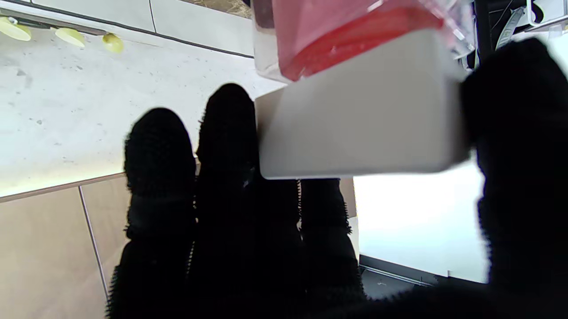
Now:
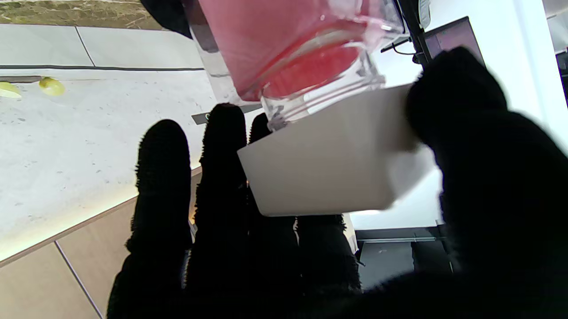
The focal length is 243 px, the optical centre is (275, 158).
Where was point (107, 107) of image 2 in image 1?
[156, 74]
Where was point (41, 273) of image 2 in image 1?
[60, 212]
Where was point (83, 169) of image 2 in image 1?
[121, 126]
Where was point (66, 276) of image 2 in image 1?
[80, 221]
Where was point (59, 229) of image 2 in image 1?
[86, 176]
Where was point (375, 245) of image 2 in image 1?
[376, 275]
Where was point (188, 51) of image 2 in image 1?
[245, 37]
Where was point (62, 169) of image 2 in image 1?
[102, 122]
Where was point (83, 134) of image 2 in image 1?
[129, 94]
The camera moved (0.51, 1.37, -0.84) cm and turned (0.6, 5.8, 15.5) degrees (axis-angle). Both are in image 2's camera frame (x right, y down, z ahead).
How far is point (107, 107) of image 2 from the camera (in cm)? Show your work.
Match in image 1: (156, 74)
Lens distortion: small
Corrected for the turn = (156, 74) rotated by (-0.6, -5.8, -15.5) degrees = (105, 112)
Shift in y = 112 - 107 = 5 px, too small to triangulate
Depth ≈ 57.4 cm
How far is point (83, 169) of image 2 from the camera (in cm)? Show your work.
Match in image 1: (121, 126)
Lens distortion: small
Corrected for the turn = (121, 126) rotated by (-0.6, -5.8, -15.5) degrees = (81, 175)
Shift in y = 175 - 169 = 6 px, too small to triangulate
Depth ≈ 48.6 cm
